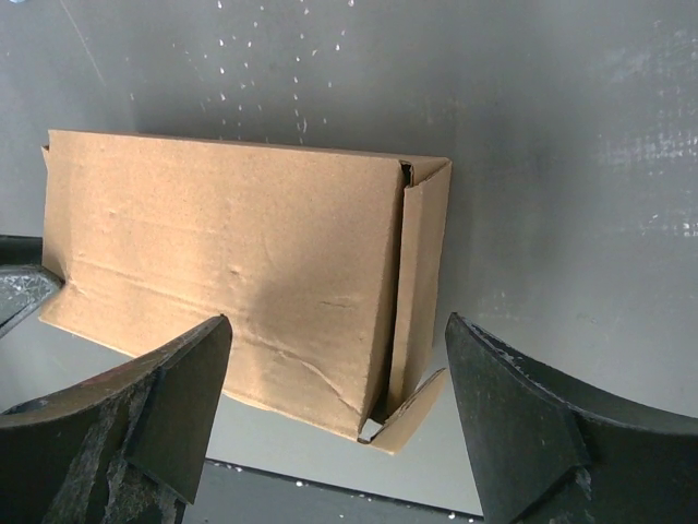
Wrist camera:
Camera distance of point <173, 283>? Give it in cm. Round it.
Approx. 17 centimeters.

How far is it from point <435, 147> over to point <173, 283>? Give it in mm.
Approx. 116 millimeters.

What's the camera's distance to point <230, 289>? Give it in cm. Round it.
Approx. 15 centimeters.

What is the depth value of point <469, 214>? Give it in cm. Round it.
Approx. 17 centimeters.

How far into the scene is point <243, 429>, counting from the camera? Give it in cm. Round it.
Approx. 29 centimeters.

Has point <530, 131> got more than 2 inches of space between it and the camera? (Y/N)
Y.

